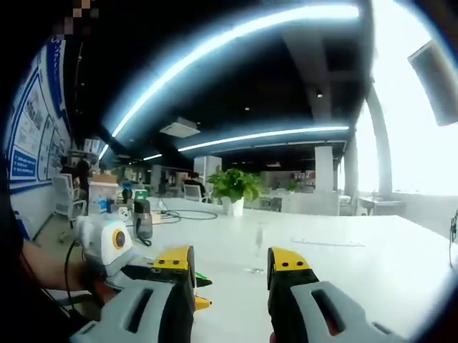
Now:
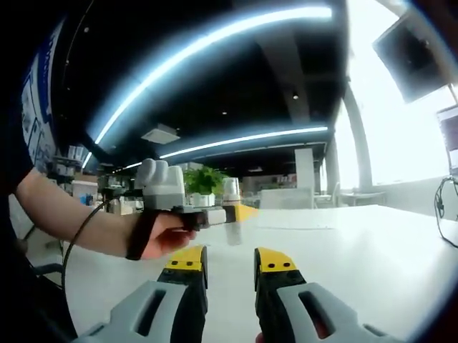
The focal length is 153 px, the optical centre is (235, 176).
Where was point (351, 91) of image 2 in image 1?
[375, 91]
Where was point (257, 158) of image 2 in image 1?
[277, 153]
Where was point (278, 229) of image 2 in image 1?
[317, 245]
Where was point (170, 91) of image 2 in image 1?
[191, 86]
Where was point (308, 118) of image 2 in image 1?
[329, 116]
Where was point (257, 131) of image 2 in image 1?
[278, 128]
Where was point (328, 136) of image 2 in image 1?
[348, 135]
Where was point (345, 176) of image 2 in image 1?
[363, 177]
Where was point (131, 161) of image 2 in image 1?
[148, 153]
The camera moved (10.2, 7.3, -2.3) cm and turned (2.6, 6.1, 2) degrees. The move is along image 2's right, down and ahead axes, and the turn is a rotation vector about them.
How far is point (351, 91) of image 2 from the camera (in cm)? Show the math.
Same point in image 1: (375, 91)
Lens distortion: too large to triangulate
Depth by eye: about 166.4 cm
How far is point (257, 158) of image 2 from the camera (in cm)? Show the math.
Same point in image 1: (277, 153)
Lens distortion: small
With the camera's turn undone = (277, 153) rotated by (-2.6, -6.1, -2) degrees = (259, 159)
Parallax in x = 259 - 257 = 2 px, too small to triangulate
Depth by eye: about 528.2 cm
